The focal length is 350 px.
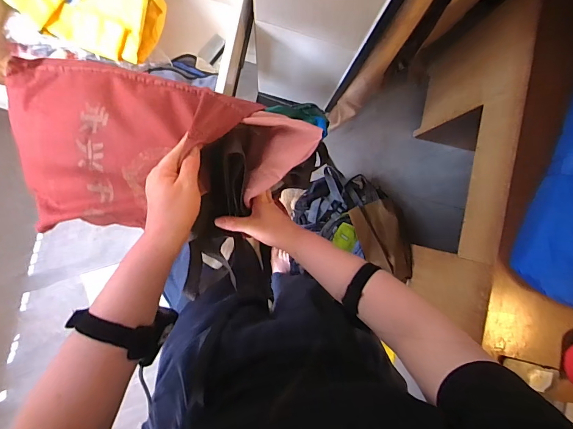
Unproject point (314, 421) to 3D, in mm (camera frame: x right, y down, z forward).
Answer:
(38, 276, 466)

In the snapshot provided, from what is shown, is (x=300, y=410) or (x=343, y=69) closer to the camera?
(x=300, y=410)

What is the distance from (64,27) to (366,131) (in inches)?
46.54

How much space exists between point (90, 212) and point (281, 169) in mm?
291

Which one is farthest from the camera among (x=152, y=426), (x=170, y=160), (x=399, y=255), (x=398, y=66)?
(x=398, y=66)

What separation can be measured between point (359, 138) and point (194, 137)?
1.336 m

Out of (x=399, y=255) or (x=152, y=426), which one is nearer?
(x=152, y=426)

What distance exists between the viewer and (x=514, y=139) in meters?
0.831

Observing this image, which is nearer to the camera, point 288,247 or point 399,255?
point 288,247

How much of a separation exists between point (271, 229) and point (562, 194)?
0.635 metres

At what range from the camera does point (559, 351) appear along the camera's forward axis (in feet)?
2.734

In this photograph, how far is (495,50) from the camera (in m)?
0.994

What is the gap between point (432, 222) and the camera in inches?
56.53

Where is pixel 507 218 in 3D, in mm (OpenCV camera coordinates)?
(544, 9, 821)

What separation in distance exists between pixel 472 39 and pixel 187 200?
117.2 centimetres

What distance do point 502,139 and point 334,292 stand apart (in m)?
0.687

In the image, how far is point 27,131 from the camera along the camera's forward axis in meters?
0.556

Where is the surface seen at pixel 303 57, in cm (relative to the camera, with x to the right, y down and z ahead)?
(5.6, -48.9, 109.3)

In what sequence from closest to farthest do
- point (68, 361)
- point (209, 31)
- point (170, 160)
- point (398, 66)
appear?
point (68, 361)
point (170, 160)
point (209, 31)
point (398, 66)

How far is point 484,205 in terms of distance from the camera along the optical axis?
915 millimetres

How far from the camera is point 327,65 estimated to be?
1120 millimetres

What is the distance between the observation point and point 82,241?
1.498 meters

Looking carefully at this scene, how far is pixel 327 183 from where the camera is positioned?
1366 millimetres
